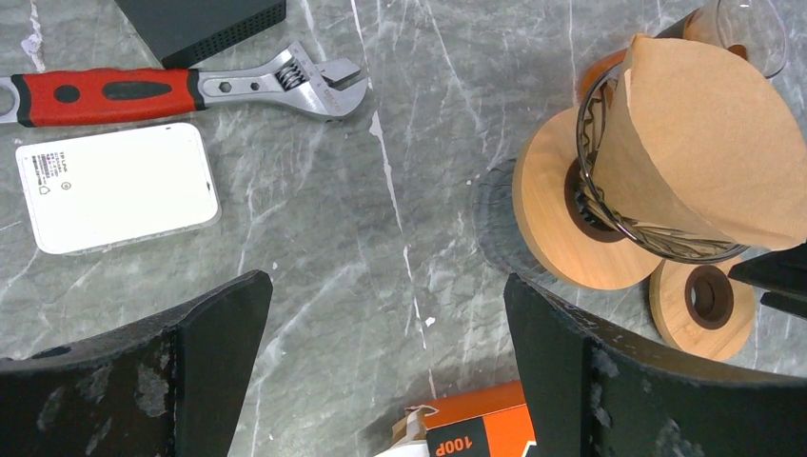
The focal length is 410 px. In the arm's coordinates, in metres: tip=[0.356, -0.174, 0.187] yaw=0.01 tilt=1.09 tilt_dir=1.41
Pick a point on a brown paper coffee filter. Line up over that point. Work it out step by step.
Brown paper coffee filter: pixel (701, 167)
Spot straight below the gripper: (326, 292)
Error right in the picture ≈ 0.166 m
Error up in the picture ≈ 0.060 m
Picture right, in the arm's axes = (cos(yaw), sin(yaw)) = (cos(0.01), sin(0.01)) = (1.000, 0.010)
Picture up, in the arm's axes = (-sin(yaw), cos(yaw)) = (-0.010, 1.000)
Move = error right × picture right + error up × picture up = 0.166 × (1.000, 0.010) + 0.060 × (-0.010, 1.000) = (0.165, 0.062) m
Goal = tip + move = (0.356, -0.174) + (0.165, 0.062) = (0.521, -0.112) m
Distance to move = √(0.165² + 0.062²) = 0.176 m
Lined up to begin with (within 0.02 m)? 0.176 ≥ 0.02, so no
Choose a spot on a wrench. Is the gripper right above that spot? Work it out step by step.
Wrench: pixel (105, 95)
Spot straight below the gripper: (326, 292)
Error right in the picture ≈ -0.153 m
Error up in the picture ≈ 0.126 m
Picture right, in the arm's axes = (cos(yaw), sin(yaw)) = (cos(0.01), sin(0.01)) = (1.000, 0.010)
Picture up, in the arm's axes = (-sin(yaw), cos(yaw)) = (-0.010, 1.000)
Move = error right × picture right + error up × picture up = -0.153 × (1.000, 0.010) + 0.126 × (-0.010, 1.000) = (-0.154, 0.124) m
Goal = tip + move = (0.356, -0.174) + (-0.154, 0.124) = (0.202, -0.050) m
Distance to move = √((-0.154)² + 0.124²) = 0.198 m
Lined up (within 0.02 m)? 0.198 ≥ 0.02, so no
